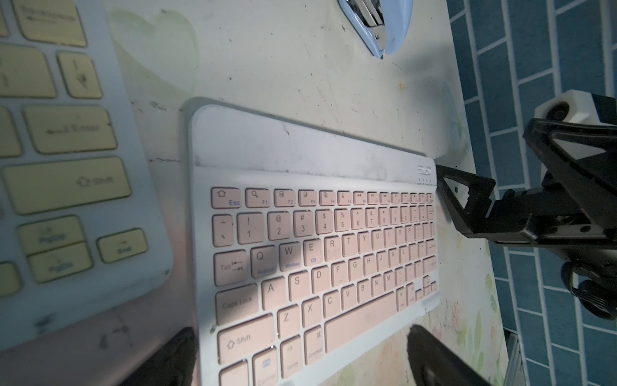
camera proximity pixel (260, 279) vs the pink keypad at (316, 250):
pixel (260, 279)
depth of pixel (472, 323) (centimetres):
31.4
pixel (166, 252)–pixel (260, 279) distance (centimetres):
4.3
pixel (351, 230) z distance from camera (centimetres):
15.2
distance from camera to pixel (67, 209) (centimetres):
7.3
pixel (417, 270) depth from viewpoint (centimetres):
20.8
